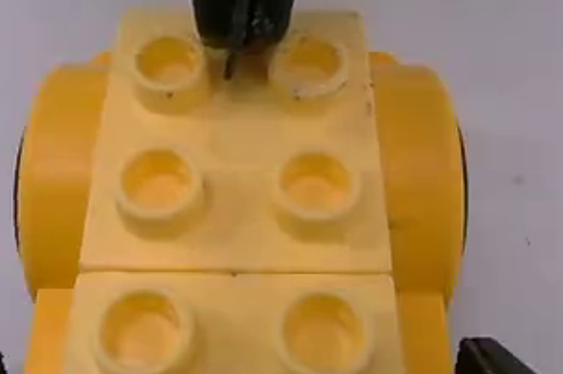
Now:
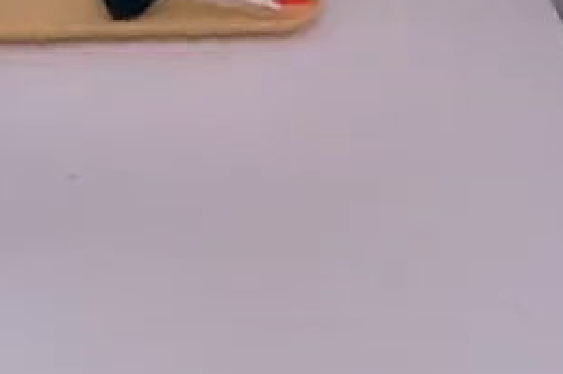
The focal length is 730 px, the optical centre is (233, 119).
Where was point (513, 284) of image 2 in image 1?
out of view
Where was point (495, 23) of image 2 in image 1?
out of view
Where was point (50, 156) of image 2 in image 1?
out of view
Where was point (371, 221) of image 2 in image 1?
out of view
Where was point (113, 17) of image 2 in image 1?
out of view
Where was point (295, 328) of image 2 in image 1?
out of view
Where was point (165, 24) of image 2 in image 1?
out of view
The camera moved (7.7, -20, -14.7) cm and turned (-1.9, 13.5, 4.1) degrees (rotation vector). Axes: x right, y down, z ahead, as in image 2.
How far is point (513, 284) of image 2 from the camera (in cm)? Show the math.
Same point in image 1: out of view, so can't triangulate
Depth ≈ 39.2 cm
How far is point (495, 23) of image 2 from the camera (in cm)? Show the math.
Same point in image 1: out of view, so can't triangulate
Depth ≈ 50.6 cm
